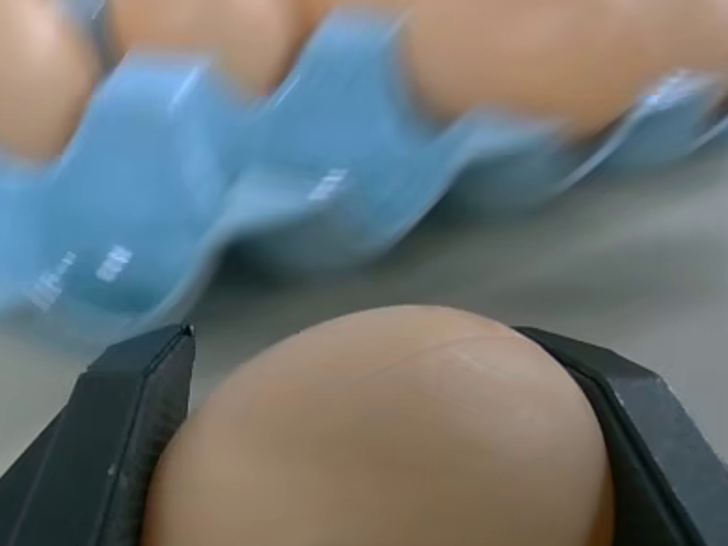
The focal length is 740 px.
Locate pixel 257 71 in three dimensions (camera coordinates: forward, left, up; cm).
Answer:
(15.5, 2.3, 4.2)

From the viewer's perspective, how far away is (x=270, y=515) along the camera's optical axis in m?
0.063

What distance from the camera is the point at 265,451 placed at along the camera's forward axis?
66 mm

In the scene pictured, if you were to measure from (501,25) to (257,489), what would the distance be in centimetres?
11.9

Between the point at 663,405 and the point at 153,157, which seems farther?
the point at 153,157

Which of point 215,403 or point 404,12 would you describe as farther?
point 404,12

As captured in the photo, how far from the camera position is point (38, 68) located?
141mm

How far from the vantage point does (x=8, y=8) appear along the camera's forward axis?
141mm

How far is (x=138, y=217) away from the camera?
0.131 meters

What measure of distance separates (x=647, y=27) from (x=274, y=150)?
8.0 centimetres

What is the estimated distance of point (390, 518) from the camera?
2.46 inches

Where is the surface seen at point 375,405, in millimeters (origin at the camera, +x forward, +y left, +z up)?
(68, -1, -12)

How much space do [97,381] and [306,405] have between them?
0.024 metres

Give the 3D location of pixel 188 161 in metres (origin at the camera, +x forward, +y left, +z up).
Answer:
(0.131, 0.032, 0.020)

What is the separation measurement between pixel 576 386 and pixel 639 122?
0.099 meters

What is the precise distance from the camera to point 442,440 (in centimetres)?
6.6

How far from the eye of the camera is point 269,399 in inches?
2.76

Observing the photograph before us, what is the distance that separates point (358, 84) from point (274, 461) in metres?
0.105

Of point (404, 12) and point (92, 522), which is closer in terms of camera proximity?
point (92, 522)

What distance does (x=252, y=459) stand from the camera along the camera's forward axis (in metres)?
0.066

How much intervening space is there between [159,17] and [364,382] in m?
0.111
